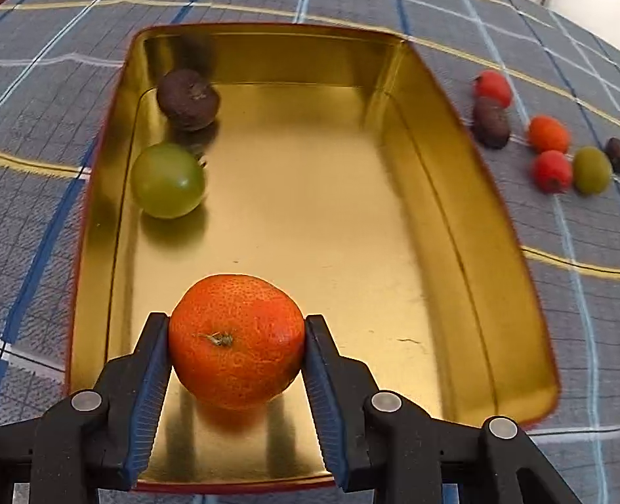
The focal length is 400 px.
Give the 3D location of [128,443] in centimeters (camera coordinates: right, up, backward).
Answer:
(-3.3, -3.8, -6.6)

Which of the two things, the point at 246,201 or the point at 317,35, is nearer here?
the point at 246,201

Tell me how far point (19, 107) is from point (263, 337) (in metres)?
0.245

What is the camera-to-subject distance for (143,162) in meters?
0.168

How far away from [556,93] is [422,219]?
27.8 centimetres

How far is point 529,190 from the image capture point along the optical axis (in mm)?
255

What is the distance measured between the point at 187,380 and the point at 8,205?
0.156 m

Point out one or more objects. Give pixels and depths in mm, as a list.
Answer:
- dark brown fruit (188,98): 205 mm
- gold tin (482,235): 187 mm
- orange tangerine (236,340): 115 mm
- green fruit (168,180): 168 mm

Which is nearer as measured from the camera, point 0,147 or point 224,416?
point 224,416

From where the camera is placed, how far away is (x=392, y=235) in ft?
0.699

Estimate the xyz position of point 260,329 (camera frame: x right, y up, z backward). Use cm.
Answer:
(-1.4, -2.3, -11.7)

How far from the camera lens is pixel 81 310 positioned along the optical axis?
0.118 meters

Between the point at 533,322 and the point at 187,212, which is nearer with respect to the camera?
the point at 533,322

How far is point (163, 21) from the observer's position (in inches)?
11.41

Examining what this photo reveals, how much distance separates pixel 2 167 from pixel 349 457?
24.2 cm

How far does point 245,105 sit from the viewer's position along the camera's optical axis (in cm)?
24.2

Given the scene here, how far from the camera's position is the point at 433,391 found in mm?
174

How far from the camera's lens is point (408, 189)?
23.2 cm
